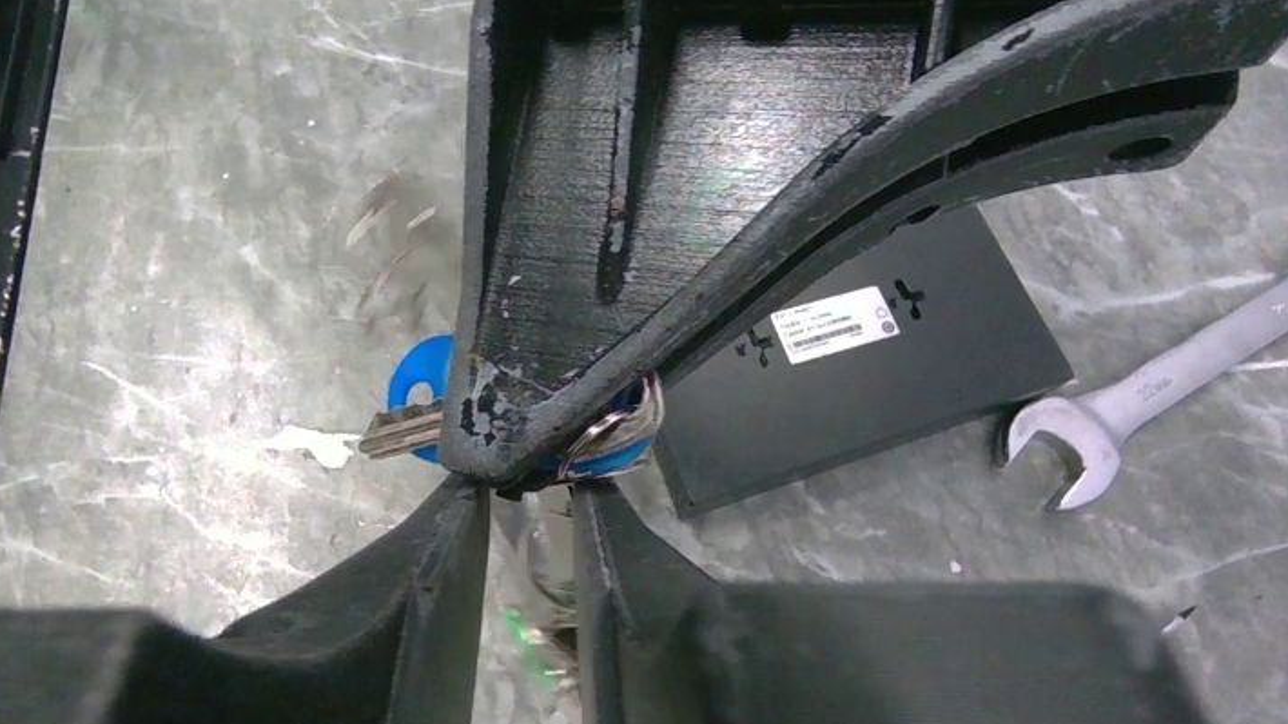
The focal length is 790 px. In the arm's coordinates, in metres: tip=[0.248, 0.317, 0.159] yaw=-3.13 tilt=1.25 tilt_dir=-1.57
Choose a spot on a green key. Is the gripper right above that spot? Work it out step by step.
Green key: at (528, 634)
Where the gripper would land: (533, 483)
Gap right in the image: about -0.001 m
Gap up in the image: about -0.016 m
Image right, in the arm's axes = (cos(yaw), sin(yaw)) = (cos(-3.13), sin(-3.13)) = (-1.000, -0.012)
Image up, in the arm's axes = (-sin(yaw), cos(yaw)) = (0.012, -1.000)
Move = gap right * image right + gap up * image up = -0.001 * (-1.000, -0.012) + (-0.016) * (0.012, -1.000) = (0.001, 0.016) m
Target = tip + move = (0.248, 0.317) + (0.001, 0.016) = (0.249, 0.333) m
Length of the move = sqrt(0.001^2 + 0.016^2) = 0.016 m
Lined up (within 0.02 m)? 0.016 < 0.02, so yes
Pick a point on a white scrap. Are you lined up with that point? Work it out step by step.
White scrap: at (305, 445)
Where the gripper would land: (533, 483)
Gap right in the image: about -0.088 m
Gap up in the image: about 0.052 m
Image right, in the arm's axes = (cos(yaw), sin(yaw)) = (cos(-3.13), sin(-3.13)) = (-1.000, -0.012)
Image up, in the arm's axes = (-sin(yaw), cos(yaw)) = (0.012, -1.000)
Move = gap right * image right + gap up * image up = -0.088 * (-1.000, -0.012) + 0.052 * (0.012, -1.000) = (0.089, -0.051) m
Target = tip + move = (0.248, 0.317) + (0.089, -0.051) = (0.337, 0.266) m
Length of the move = sqrt(0.089^2 + (-0.051)^2) = 0.103 m
Lined up (within 0.02 m)? 0.103 >= 0.02, so no
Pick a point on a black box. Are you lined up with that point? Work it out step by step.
Black box: at (869, 342)
Where the gripper would land: (533, 483)
Gap right in the image: about 0.126 m
Gap up in the image: about 0.089 m
Image right, in the arm's axes = (cos(yaw), sin(yaw)) = (cos(-3.13), sin(-3.13)) = (-1.000, -0.012)
Image up, in the arm's axes = (-sin(yaw), cos(yaw)) = (0.012, -1.000)
Move = gap right * image right + gap up * image up = 0.126 * (-1.000, -0.012) + 0.089 * (0.012, -1.000) = (-0.125, -0.091) m
Target = tip + move = (0.248, 0.317) + (-0.125, -0.091) = (0.123, 0.226) m
Length of the move = sqrt((-0.125)^2 + (-0.091)^2) = 0.155 m
Lined up (within 0.02 m)? 0.155 >= 0.02, so no
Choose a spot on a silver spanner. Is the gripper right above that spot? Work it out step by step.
Silver spanner: at (1165, 387)
Where the gripper would land: (533, 483)
Gap right in the image: about 0.254 m
Gap up in the image: about 0.079 m
Image right, in the arm's axes = (cos(yaw), sin(yaw)) = (cos(-3.13), sin(-3.13)) = (-1.000, -0.012)
Image up, in the arm's axes = (-sin(yaw), cos(yaw)) = (0.012, -1.000)
Move = gap right * image right + gap up * image up = 0.254 * (-1.000, -0.012) + 0.079 * (0.012, -1.000) = (-0.253, -0.082) m
Target = tip + move = (0.248, 0.317) + (-0.253, -0.082) = (-0.005, 0.235) m
Length of the move = sqrt((-0.253)^2 + (-0.082)^2) = 0.266 m
Lined up (within 0.02 m)? 0.266 >= 0.02, so no
